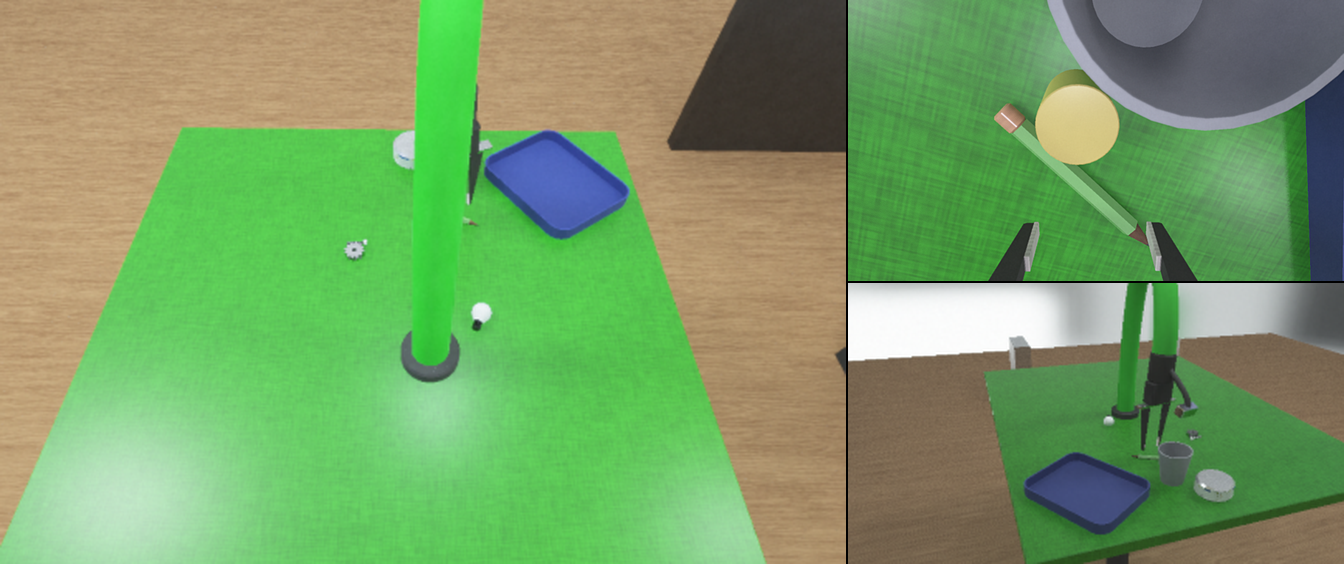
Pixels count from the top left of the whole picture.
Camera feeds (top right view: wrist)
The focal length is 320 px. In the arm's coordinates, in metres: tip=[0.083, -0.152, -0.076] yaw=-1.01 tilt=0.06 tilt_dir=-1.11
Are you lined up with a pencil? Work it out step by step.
Pencil: pixel (1070, 174)
Spot straight below the gripper: (1089, 201)
Error right in the image ≈ -0.010 m
Error up in the image ≈ 0.016 m
Image right, in the arm's axes = (cos(yaw), sin(yaw)) = (cos(-1.01), sin(-1.01)) = (0.532, -0.847)
Image up, in the arm's axes = (-sin(yaw), cos(yaw)) = (0.847, 0.532)
Move = error right · image right + error up · image up = -0.010 · (0.532, -0.847) + 0.016 · (0.847, 0.532) = (0.008, 0.017) m
New position = tip + move = (0.083, -0.152) + (0.008, 0.017) = (0.091, -0.135) m
Length of the move = √(0.008² + 0.017²) = 0.019 m
Lined up (within 0.02 m)? 0.019 < 0.02, so yes
